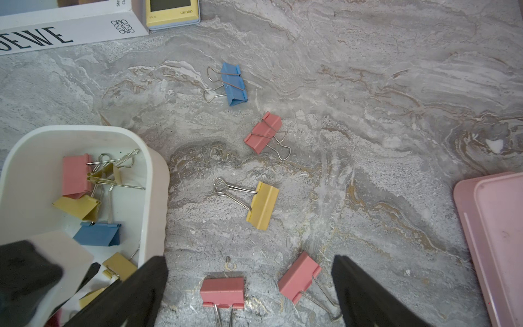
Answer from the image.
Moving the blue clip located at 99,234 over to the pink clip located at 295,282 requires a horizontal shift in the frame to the right.
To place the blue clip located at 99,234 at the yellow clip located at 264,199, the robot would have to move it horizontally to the right in the image.
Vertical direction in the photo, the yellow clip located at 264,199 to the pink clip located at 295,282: down.
